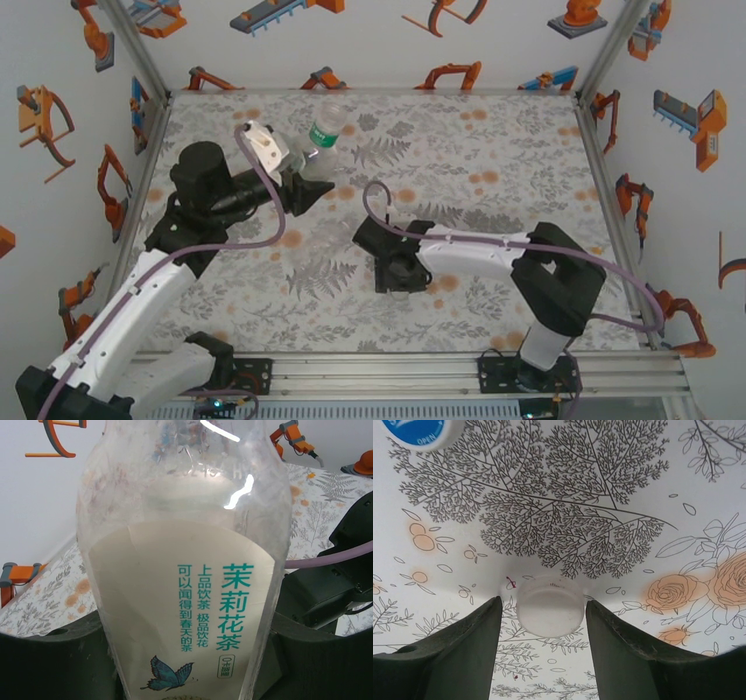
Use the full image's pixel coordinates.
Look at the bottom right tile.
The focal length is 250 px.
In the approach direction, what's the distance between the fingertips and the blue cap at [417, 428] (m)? 0.017 m
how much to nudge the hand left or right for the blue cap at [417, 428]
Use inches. Left: 1.8 in
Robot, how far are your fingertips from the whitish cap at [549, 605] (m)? 0.012 m
